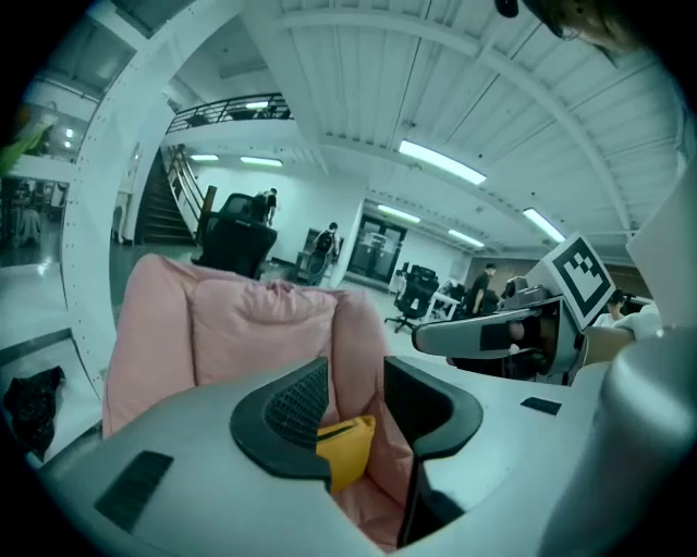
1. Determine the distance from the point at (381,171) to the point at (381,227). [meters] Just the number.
1.53
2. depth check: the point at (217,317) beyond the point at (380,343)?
No.
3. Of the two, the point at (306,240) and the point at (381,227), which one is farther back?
point at (381,227)
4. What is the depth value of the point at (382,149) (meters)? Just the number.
2.32
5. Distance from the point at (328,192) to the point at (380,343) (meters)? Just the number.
3.77
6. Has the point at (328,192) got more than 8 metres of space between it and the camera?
No.
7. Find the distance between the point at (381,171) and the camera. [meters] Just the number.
3.04
